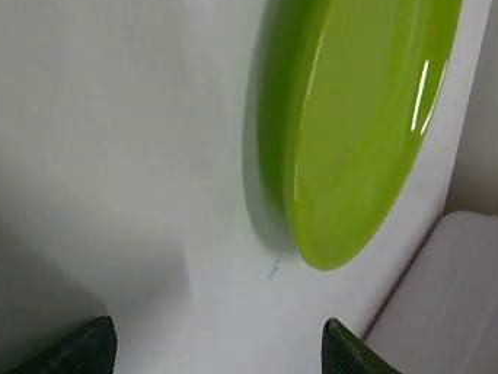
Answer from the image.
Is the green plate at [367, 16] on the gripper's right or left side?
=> Right.
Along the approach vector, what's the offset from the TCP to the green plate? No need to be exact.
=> About 12 centimetres.
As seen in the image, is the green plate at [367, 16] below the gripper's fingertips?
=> No.
